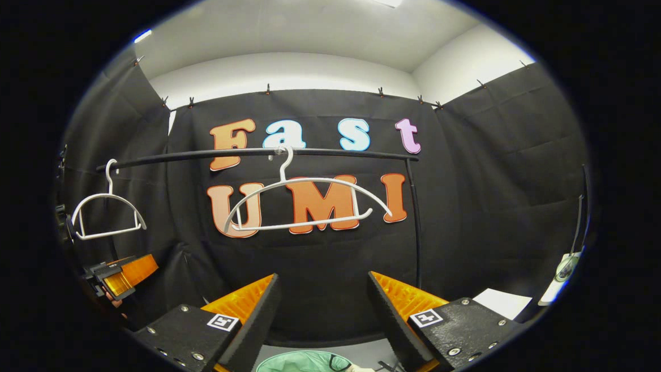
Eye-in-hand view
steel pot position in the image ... not visible
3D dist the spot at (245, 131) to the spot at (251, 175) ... 13.3 inches
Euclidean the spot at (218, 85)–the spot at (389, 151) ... 71.6 inches
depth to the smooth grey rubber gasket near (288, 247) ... can't see any smooth grey rubber gasket
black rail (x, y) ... (249, 152)
